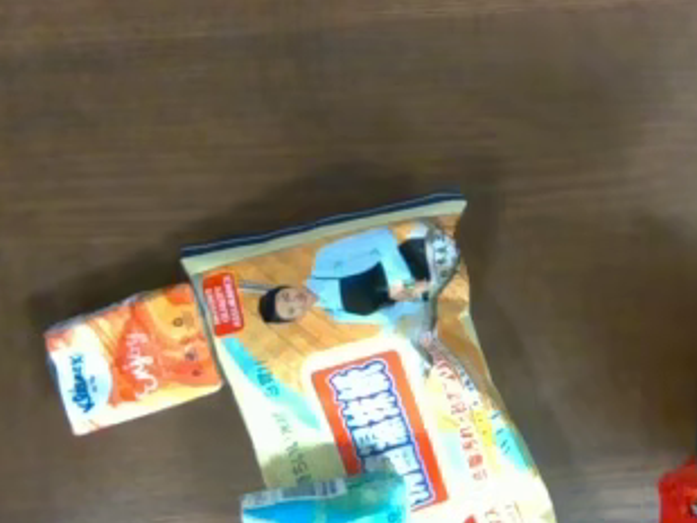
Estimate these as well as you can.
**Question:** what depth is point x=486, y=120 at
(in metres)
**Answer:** Point x=486, y=120 is at a depth of 0.372 m.

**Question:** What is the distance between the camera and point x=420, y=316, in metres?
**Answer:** The distance from the camera to point x=420, y=316 is 0.335 m.

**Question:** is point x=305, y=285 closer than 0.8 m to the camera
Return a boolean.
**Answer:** True

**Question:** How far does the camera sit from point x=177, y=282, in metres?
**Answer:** Point x=177, y=282 lies at roughly 0.371 m from the camera.

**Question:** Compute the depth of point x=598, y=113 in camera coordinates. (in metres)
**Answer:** Along the camera's viewing axis, point x=598, y=113 is 0.372 m out.

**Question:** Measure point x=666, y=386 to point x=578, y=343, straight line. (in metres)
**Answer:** A straight line from point x=666, y=386 to point x=578, y=343 would be 0.051 m long.

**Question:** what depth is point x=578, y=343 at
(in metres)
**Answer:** In this image, the depth of point x=578, y=343 is roughly 0.372 m.

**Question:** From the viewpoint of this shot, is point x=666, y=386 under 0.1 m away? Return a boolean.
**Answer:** False

